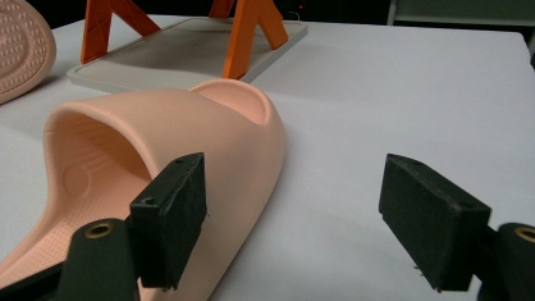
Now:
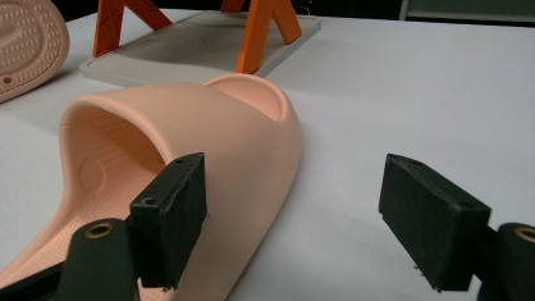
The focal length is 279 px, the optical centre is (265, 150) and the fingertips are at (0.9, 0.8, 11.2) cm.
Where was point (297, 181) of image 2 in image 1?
[280, 182]
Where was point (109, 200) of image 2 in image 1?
[94, 205]
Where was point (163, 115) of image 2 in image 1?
[146, 121]
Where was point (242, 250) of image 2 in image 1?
[225, 250]
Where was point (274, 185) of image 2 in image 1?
[256, 186]
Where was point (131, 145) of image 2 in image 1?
[115, 150]
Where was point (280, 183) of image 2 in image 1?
[263, 185]
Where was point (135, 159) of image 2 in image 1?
[119, 164]
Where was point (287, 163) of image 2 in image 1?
[269, 165]
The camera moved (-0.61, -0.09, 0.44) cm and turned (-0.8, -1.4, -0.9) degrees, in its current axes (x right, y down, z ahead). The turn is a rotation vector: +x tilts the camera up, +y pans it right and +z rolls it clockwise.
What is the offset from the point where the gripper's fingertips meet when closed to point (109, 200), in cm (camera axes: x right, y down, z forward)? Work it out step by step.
Same point in image 1: (94, 205)
Lens distortion: small
Corrected for the turn = (94, 205) rotated by (0.8, 1.4, 0.9) degrees = (103, 198)
Disparity in x = 103 - 109 = -6 px, too small to triangulate
Depth: about 15.6 cm
Right of the camera = (x - centre x) * depth / focal length = (109 - 265) * 15.6 / 279 = -8.7 cm
Down from the camera = (y - centre y) * depth / focal length = (200 - 150) * 15.6 / 279 = 2.8 cm
Offset = (right, down, depth) - fingertips = (-8.7, 2.8, 15.6) - (0.9, 0.8, 11.2) = (-9.6, 2.0, 4.4) cm
Would closing now pinch that exact spot? no
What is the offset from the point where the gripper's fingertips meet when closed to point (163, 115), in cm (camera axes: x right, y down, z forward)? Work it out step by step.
Same point in image 1: (146, 121)
Lens distortion: small
Corrected for the turn = (146, 121) rotated by (0.8, 1.4, 0.9) degrees = (154, 116)
Disparity in x = 154 - 163 = -9 px, too small to triangulate
Depth: about 11.8 cm
Right of the camera = (x - centre x) * depth / focal length = (163 - 265) * 11.8 / 279 = -4.3 cm
Down from the camera = (y - centre y) * depth / focal length = (115 - 150) * 11.8 / 279 = -1.5 cm
Offset = (right, down, depth) - fingertips = (-4.3, -1.5, 11.8) - (0.9, 0.8, 11.2) = (-5.2, -2.3, 0.6) cm
Would closing now pinch that exact spot? no
